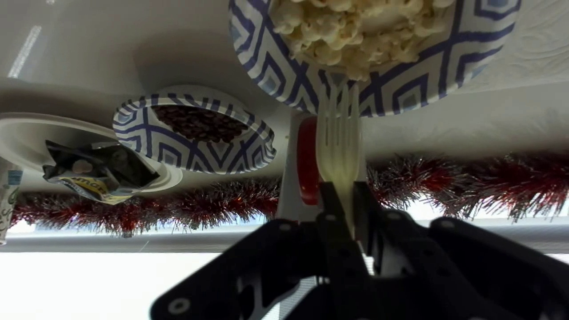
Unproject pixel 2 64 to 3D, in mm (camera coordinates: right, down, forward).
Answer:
(-242, -84, 278)

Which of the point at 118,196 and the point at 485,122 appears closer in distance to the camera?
the point at 485,122

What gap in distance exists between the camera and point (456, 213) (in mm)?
402

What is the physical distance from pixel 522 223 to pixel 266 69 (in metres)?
0.474

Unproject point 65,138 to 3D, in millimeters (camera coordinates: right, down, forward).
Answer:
(-240, -26, 354)

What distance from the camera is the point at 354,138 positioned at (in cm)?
17.9

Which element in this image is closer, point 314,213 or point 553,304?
point 553,304

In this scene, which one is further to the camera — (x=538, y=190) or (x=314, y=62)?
(x=538, y=190)

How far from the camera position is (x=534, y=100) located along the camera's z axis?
0.275m

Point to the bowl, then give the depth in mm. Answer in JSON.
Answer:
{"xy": [406, 95], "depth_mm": 228}

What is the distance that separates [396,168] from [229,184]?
0.240 meters

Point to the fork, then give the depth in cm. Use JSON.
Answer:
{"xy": [338, 160], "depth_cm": 17.6}

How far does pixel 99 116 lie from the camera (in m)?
0.347

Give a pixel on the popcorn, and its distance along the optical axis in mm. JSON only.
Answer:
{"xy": [328, 40], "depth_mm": 207}

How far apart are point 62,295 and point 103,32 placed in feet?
2.457

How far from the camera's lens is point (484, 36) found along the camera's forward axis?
17.4 cm

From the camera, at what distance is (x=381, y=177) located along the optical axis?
1.287 ft

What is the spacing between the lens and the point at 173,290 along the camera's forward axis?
89 millimetres

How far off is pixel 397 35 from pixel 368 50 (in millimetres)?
22

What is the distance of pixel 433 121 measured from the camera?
1.031 feet
